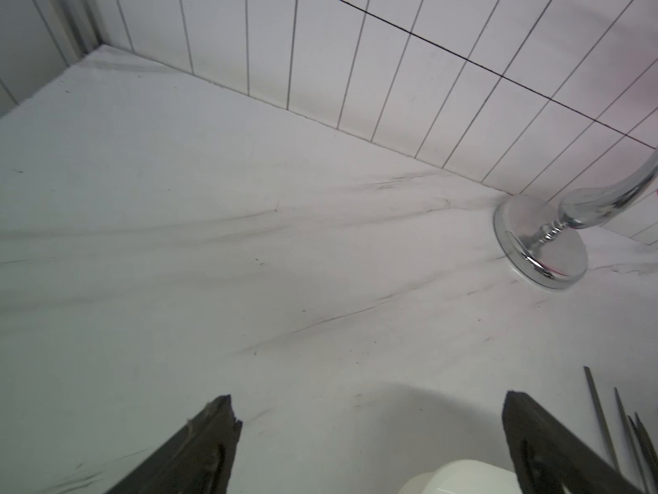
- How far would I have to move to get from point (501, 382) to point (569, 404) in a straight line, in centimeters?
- about 8.9 cm
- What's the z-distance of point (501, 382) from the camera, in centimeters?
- about 26.9 cm
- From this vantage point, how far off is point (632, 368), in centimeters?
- about 31.5 cm
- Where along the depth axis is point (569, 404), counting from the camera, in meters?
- about 0.272 m
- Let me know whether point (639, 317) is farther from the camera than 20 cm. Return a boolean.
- true
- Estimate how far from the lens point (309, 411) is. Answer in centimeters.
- about 22.4 cm
